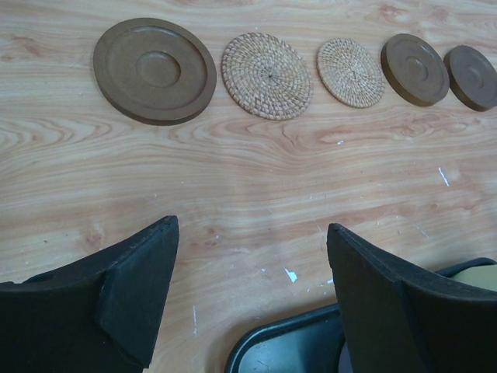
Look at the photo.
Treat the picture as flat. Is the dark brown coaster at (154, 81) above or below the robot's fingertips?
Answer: above
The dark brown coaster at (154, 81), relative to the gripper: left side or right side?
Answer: left
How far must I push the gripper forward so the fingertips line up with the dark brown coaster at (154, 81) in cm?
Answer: 17.2 cm
